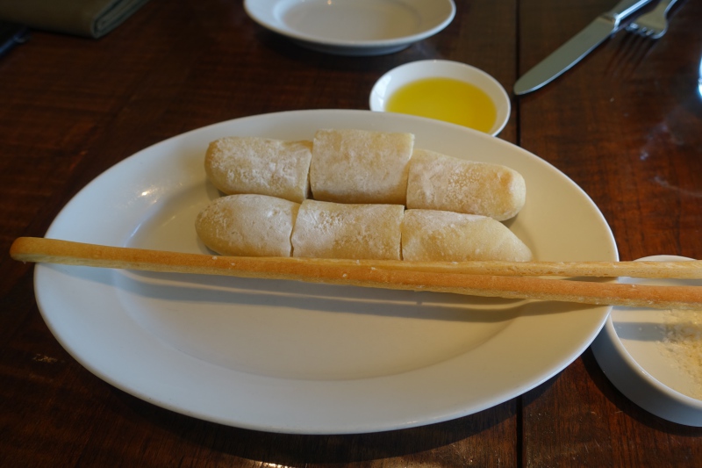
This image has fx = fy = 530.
<question>What's the distance to the small white bowl seen at (441,72) from the camera position? Measure in mm.</question>
<answer>370 mm.</answer>
<question>Measure the straight-line distance from the small white bowl seen at (441,72) to the bread roll cluster seen at (359,201). Measure in mm.</question>
<answer>144 mm.</answer>
<question>Need depth of the bread roll cluster seen at (359,201) from the camera. Measure in mm.</question>
<answer>282 mm.</answer>
<question>Please compare the bread roll seen at (458,238) and the bowl of olive oil seen at (444,95) and say which is nearer to the camera.</question>
<answer>The bread roll.</answer>
<question>Check which of the white plate seen at (307,321) and the surface at (641,147) is farther from the camera.</question>
<answer>The surface at (641,147).</answer>
<question>Camera distance of the surface at (514,46)? Measure in mm.</question>
<answer>421 mm.</answer>
<question>Distance between the bread roll seen at (458,238) and the white plate seen at (307,321) please
Measure in mm.</question>
<answer>82 mm.</answer>
